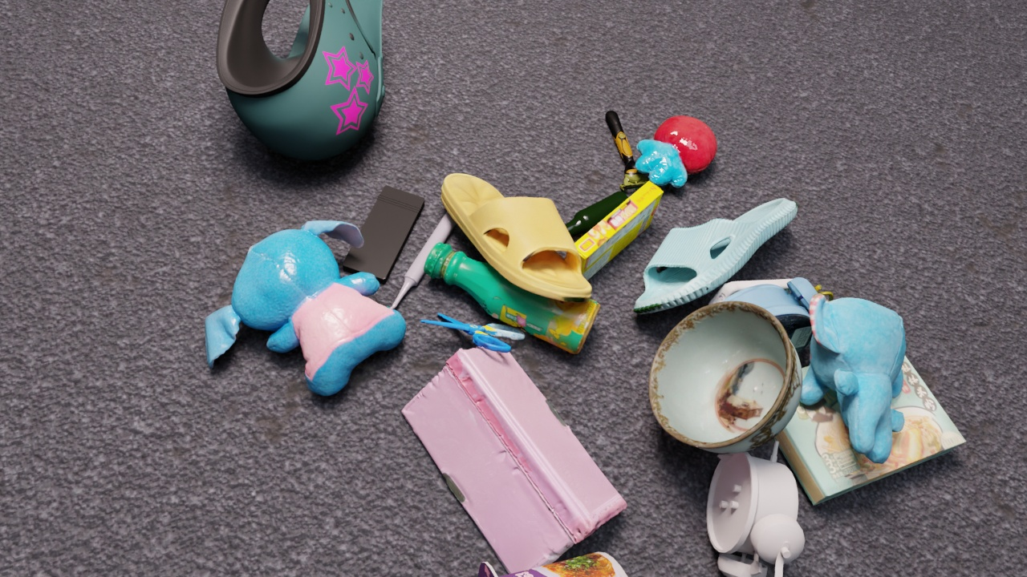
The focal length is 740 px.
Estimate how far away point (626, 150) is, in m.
1.03
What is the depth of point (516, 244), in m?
0.83
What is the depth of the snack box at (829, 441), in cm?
85.1
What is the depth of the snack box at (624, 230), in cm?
92.6
